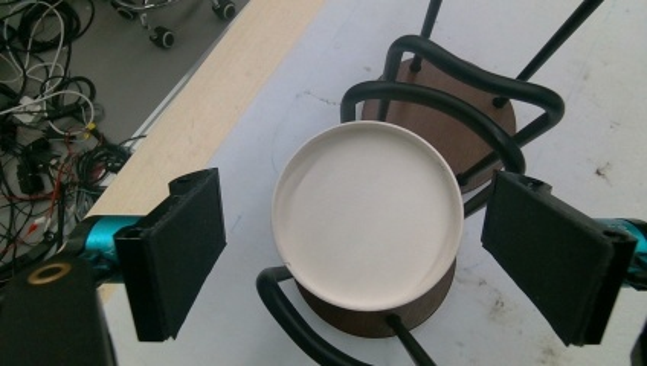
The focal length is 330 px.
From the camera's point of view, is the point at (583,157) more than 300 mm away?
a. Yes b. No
b
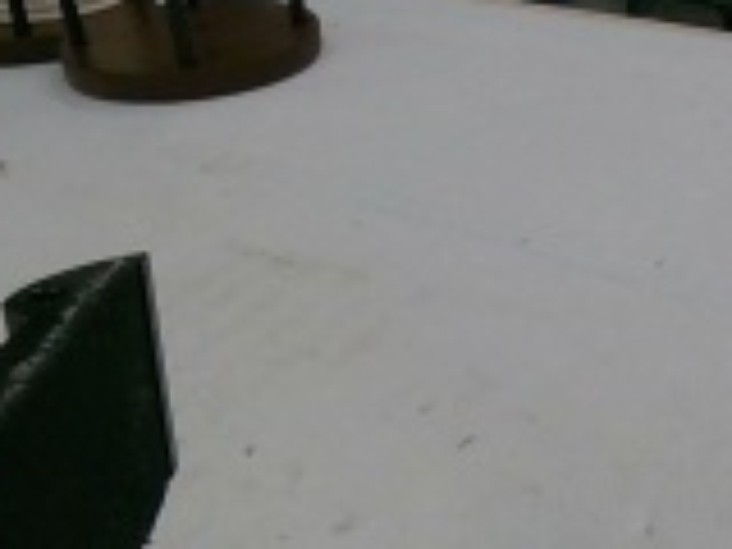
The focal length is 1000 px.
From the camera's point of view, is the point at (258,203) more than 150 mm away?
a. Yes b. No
a
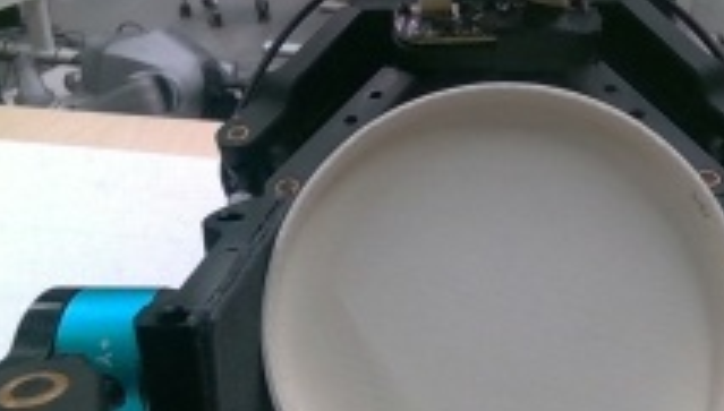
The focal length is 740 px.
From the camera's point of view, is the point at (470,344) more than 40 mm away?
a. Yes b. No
a
